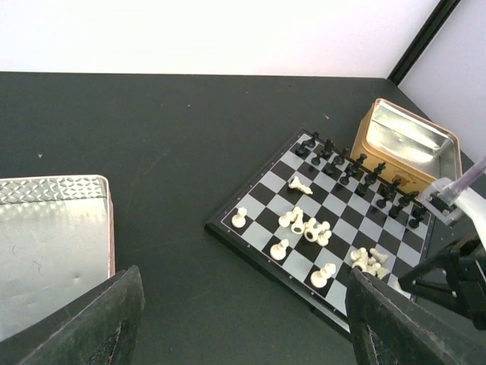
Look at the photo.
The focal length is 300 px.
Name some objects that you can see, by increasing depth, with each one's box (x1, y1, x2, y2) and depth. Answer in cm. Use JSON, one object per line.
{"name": "silver metal tray", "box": [0, 175, 115, 341], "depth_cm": 33.4}
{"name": "white chess piece", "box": [310, 263, 336, 288], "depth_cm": 35.9}
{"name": "white chess piece", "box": [270, 239, 289, 261], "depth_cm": 37.2}
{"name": "white chess piece", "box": [232, 207, 248, 228], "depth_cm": 38.8}
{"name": "white chess piece", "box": [291, 210, 305, 234], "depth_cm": 39.4}
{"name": "chessboard", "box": [206, 130, 434, 332], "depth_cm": 39.6}
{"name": "white chess piece", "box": [370, 248, 389, 265], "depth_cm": 39.8}
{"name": "white chess piece", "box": [279, 211, 294, 227], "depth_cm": 40.2}
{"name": "white chess piece", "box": [289, 176, 313, 195], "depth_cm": 44.2}
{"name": "black chess piece", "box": [388, 202, 405, 218], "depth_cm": 46.4}
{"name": "black chess piece", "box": [376, 193, 393, 208], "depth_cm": 46.8}
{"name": "black chess piece", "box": [339, 169, 352, 186], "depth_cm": 48.4}
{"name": "black chess piece", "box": [311, 150, 324, 166], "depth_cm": 49.7}
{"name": "black chess piece", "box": [295, 143, 308, 157], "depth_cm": 50.4}
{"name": "black chess piece", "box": [322, 139, 334, 160], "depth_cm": 51.0}
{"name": "black chess piece", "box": [335, 146, 349, 166], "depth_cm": 51.2}
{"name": "silver metal tray", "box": [366, 99, 462, 180], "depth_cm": 63.1}

